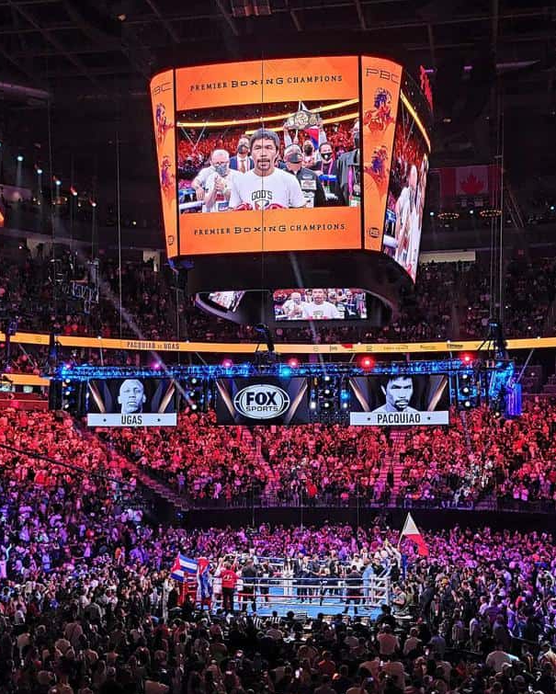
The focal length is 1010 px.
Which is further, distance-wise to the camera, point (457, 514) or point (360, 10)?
point (457, 514)

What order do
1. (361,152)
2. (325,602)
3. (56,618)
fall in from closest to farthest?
(361,152), (56,618), (325,602)

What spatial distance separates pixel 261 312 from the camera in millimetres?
17317

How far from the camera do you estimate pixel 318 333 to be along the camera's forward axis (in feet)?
129

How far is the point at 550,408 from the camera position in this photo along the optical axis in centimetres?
3547

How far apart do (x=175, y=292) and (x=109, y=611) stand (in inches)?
913

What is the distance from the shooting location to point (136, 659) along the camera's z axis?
39.6ft

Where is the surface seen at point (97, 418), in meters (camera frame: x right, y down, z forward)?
(-3.88, 1.54, 21.70)

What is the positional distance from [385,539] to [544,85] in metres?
12.6

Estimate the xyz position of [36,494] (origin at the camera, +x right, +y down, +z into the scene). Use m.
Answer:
(-6.66, 4.05, 27.80)

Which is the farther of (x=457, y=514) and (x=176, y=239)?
(x=457, y=514)

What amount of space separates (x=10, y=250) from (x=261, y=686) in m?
32.2

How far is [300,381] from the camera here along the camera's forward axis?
67.1 ft

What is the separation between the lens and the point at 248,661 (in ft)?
42.0

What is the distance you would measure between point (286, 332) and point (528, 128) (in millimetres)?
11809

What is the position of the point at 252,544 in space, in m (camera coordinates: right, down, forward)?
(-0.71, 5.48, 27.95)

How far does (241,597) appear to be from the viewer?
22758 millimetres

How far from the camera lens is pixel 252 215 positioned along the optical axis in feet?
46.5

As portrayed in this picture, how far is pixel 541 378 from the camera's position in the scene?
38.9 metres

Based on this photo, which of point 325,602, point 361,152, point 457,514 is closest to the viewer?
point 361,152

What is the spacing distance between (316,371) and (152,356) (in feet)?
66.8

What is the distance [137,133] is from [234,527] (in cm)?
1312
